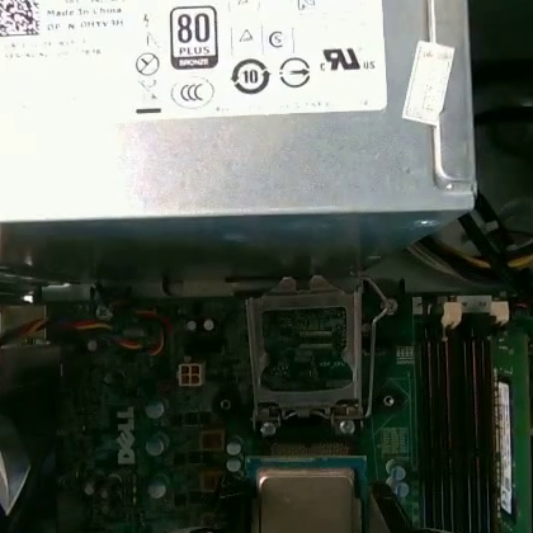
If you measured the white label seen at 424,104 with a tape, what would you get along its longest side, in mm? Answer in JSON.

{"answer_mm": 15}

